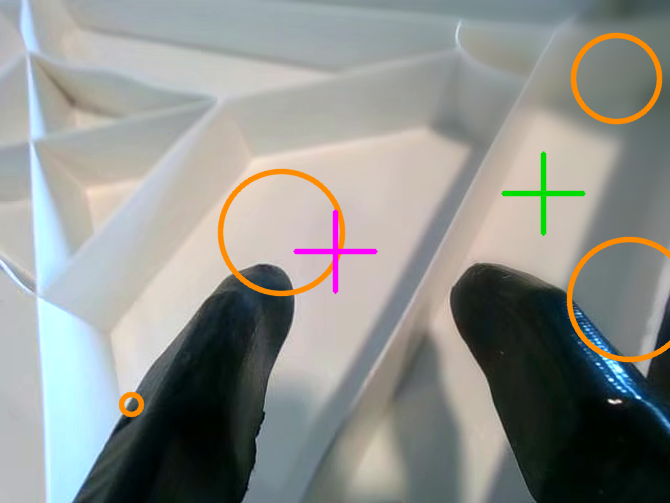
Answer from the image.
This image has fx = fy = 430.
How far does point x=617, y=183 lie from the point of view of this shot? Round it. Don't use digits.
six inches
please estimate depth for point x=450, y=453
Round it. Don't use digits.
four inches
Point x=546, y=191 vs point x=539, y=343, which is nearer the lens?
point x=539, y=343
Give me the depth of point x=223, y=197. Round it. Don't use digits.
seven inches
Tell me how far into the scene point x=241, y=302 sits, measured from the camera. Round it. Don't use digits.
three inches
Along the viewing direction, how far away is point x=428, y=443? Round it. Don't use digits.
four inches
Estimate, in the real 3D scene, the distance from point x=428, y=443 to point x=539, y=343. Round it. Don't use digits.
two inches
